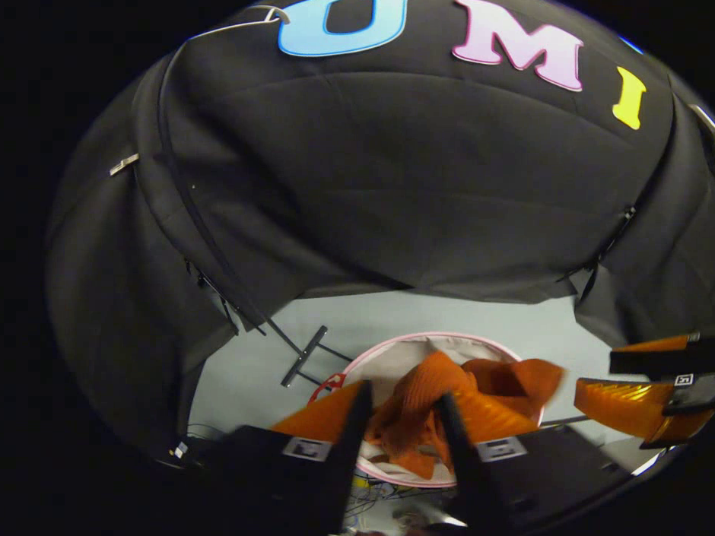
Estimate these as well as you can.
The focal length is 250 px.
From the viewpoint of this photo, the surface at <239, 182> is 0.61 m away.
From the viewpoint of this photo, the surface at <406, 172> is 0.54 m away.
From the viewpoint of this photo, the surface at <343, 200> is 0.63 m away.
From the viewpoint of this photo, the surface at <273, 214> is 0.70 m away.
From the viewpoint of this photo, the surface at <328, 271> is 0.92 m away.
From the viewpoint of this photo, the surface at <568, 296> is 0.85 m away.
